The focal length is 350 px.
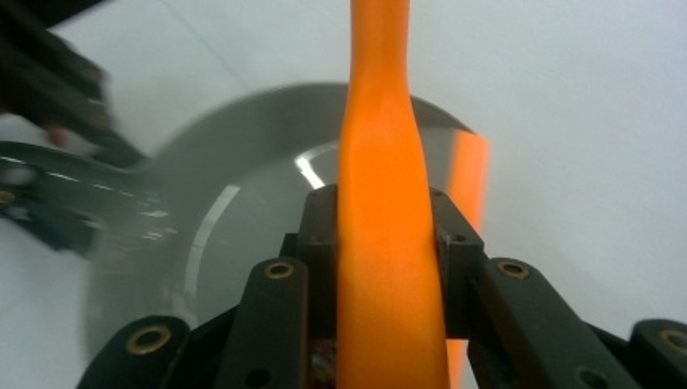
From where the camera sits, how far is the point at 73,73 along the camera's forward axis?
0.528ft

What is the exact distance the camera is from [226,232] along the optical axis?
7.19 inches

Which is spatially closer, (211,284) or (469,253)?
(469,253)

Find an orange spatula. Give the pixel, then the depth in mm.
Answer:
(386, 201), 86 mm

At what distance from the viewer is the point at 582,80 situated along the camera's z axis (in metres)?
0.192

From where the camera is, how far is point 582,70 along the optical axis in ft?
0.639

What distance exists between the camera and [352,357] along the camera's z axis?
7.2 cm

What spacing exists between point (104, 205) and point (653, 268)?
24.0cm

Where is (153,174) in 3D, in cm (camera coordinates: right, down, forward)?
(-9.4, -1.0, 17.4)

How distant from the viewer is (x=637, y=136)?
0.169 meters

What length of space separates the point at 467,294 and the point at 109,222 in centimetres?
16.6

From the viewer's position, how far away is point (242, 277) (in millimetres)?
169

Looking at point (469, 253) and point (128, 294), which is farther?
point (128, 294)

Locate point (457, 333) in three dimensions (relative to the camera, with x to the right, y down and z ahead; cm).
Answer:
(2.6, 3.2, 8.0)

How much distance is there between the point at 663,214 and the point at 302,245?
6.42 inches

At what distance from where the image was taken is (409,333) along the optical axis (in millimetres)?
72

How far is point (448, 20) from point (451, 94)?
6.7 centimetres
